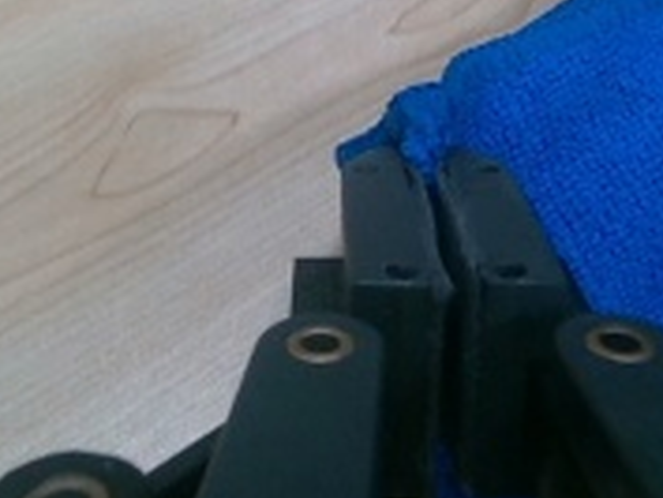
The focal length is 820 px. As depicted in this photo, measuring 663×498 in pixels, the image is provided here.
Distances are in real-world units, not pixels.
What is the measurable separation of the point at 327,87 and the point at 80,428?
0.078m

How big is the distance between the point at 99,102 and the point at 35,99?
13mm

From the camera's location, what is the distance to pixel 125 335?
0.457 ft

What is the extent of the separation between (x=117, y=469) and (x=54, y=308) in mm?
84

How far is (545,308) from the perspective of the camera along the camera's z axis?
7.8 centimetres

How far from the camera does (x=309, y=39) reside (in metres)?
0.167

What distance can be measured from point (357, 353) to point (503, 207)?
3.0 cm

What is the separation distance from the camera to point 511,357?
7.9 centimetres

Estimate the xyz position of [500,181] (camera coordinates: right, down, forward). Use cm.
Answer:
(2.1, -0.8, 9.9)

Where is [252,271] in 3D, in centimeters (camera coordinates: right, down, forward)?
(-1.4, 0.4, 14.5)

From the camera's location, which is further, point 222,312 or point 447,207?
point 222,312

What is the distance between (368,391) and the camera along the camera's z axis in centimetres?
6.7

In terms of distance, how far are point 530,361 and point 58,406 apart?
0.085m

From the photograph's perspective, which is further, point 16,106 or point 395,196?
point 16,106

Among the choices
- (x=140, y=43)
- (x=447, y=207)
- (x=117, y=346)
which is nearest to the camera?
(x=447, y=207)

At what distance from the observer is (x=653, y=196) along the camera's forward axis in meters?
0.128

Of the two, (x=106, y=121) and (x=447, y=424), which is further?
(x=106, y=121)

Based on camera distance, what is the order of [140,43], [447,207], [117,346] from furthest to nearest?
[140,43] > [117,346] > [447,207]

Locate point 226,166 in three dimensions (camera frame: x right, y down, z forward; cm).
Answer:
(-2.0, -1.6, 15.3)

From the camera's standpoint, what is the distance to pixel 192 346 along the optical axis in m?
0.139

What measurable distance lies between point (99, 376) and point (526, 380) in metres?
0.081

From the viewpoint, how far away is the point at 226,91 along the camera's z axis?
0.160 meters

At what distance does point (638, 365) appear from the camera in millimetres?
69
